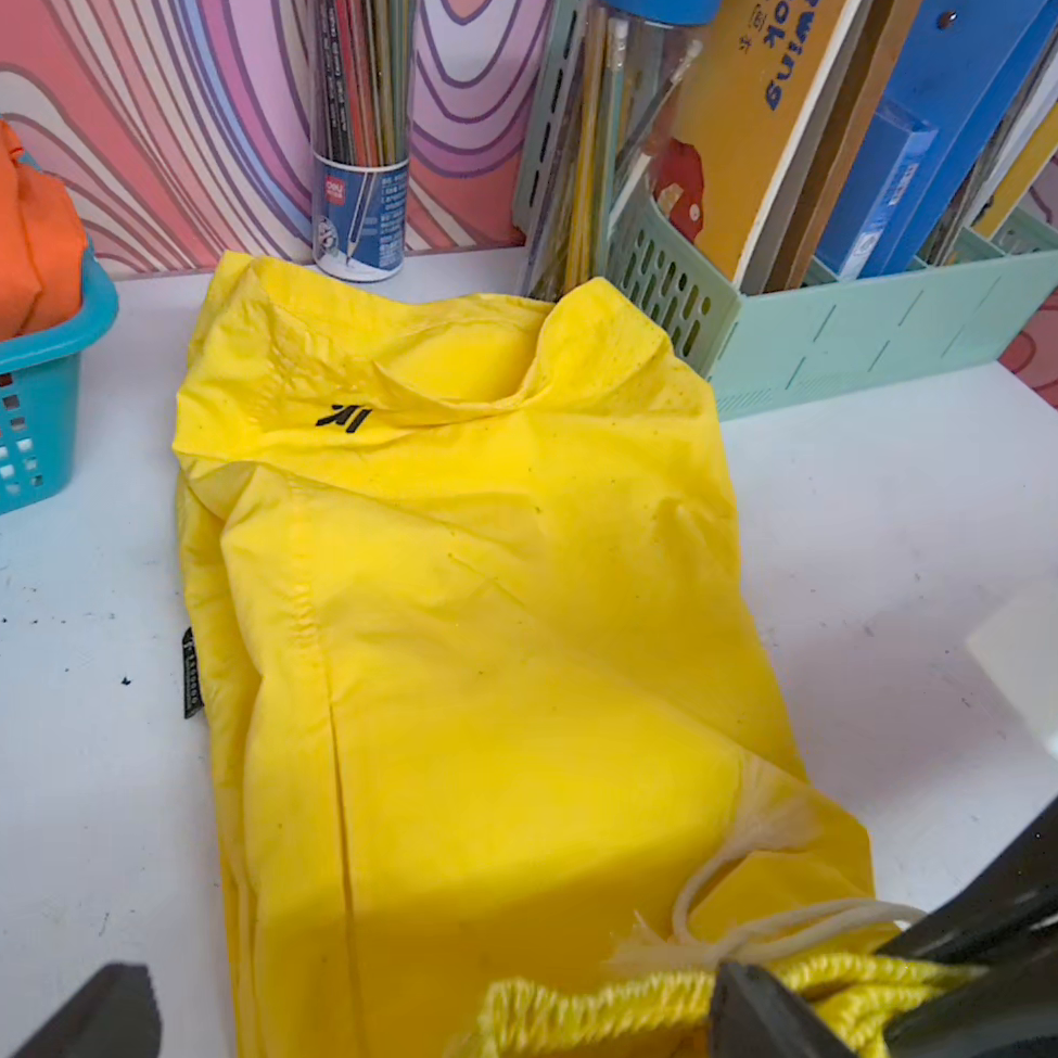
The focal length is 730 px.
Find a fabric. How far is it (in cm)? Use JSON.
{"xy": [500, 730], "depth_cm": 30.0}
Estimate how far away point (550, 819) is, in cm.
28.8
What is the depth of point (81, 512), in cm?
37.6
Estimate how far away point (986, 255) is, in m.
0.531
